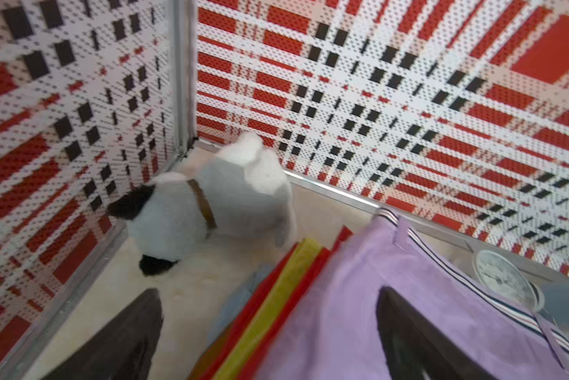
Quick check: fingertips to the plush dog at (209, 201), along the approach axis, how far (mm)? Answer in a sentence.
The gripper's remaining advance to be level with the plush dog at (209, 201) is 219 mm.

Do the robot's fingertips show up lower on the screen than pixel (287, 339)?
No.

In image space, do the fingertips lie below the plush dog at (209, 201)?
Yes.

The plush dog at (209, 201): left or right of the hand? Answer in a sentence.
To grasp the plush dog at (209, 201), the jaws have to slide left.

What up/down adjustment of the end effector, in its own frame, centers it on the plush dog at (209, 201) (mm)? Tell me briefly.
You'd move 109 mm down.

